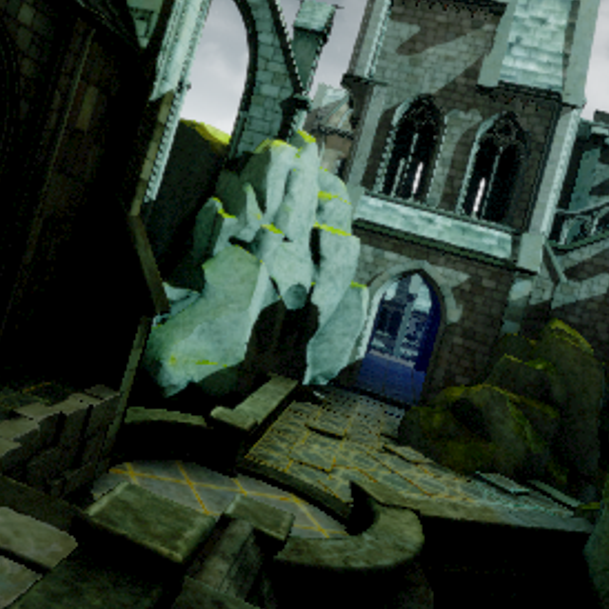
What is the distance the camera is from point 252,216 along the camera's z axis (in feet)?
71.7

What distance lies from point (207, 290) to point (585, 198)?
57.0 feet

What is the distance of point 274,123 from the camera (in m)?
23.4

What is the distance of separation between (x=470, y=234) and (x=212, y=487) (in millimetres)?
16845

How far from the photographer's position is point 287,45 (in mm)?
23140

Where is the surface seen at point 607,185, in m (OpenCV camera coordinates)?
(12.33, -5.11, 30.43)

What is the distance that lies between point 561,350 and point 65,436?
18.7 m

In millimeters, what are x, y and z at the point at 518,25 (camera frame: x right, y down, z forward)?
(8613, -11357, 28396)

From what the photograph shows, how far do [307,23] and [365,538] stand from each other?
17491mm

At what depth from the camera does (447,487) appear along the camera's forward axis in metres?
18.9

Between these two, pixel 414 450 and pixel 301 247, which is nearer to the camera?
pixel 414 450

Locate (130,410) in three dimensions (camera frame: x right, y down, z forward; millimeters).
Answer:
(-3509, 2015, 14344)

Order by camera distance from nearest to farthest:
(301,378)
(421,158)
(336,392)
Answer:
(301,378) < (336,392) < (421,158)

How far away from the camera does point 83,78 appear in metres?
10.5

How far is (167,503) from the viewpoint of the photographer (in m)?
6.35

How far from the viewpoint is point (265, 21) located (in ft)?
76.2

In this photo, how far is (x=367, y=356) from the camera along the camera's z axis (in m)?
38.1

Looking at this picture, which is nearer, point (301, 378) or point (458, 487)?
point (458, 487)

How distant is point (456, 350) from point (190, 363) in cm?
1118

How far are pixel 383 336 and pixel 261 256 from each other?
31.2 m

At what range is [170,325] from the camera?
21348 mm

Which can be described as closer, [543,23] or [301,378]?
[301,378]

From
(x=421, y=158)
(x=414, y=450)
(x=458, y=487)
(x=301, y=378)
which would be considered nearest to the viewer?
(x=458, y=487)
